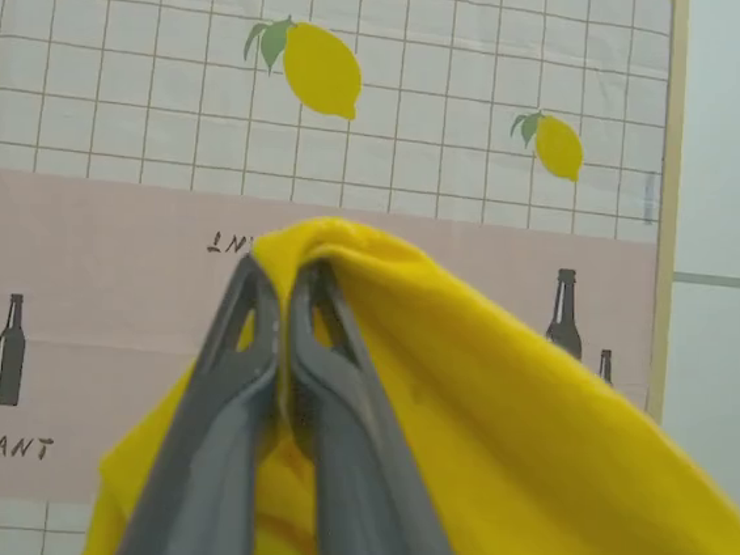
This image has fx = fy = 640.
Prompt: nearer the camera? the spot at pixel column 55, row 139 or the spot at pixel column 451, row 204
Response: The nearer one is the spot at pixel column 55, row 139.

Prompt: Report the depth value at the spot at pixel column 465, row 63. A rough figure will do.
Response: I'd estimate 58 centimeters.

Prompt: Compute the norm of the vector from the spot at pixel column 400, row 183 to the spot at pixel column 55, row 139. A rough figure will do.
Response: It's about 29 centimeters.

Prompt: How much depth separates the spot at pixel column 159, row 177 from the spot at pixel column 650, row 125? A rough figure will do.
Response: That's about 12 centimeters.

